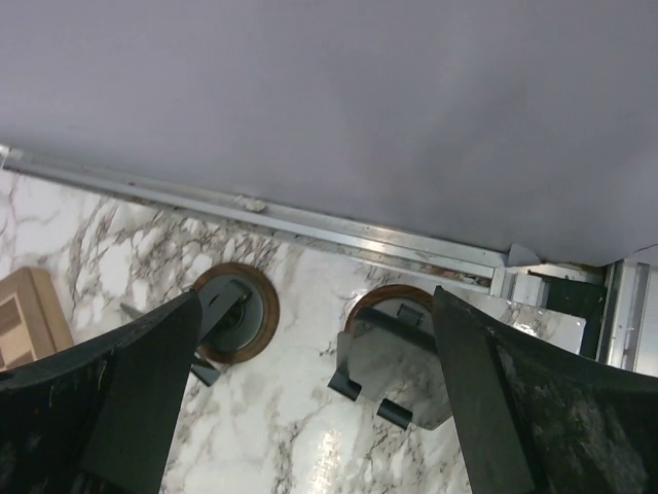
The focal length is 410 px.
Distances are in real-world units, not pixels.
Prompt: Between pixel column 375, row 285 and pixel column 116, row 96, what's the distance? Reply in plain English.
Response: Straight-line distance, pixel column 375, row 285 to pixel column 116, row 96: 9.6 inches.

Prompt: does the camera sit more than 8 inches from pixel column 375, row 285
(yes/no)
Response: yes

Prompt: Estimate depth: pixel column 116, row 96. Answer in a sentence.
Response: From where the picture was taken, pixel column 116, row 96 is about 10.4 inches away.

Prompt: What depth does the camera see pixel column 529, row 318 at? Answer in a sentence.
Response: Pixel column 529, row 318 has a depth from the camera of 12.9 inches.

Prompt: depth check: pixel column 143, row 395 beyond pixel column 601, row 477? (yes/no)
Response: yes

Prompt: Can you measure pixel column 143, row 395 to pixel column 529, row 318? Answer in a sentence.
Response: Pixel column 143, row 395 and pixel column 529, row 318 are 12.2 inches apart.

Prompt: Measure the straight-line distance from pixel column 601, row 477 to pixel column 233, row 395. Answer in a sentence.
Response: The distance from pixel column 601, row 477 to pixel column 233, row 395 is 13.6 inches.

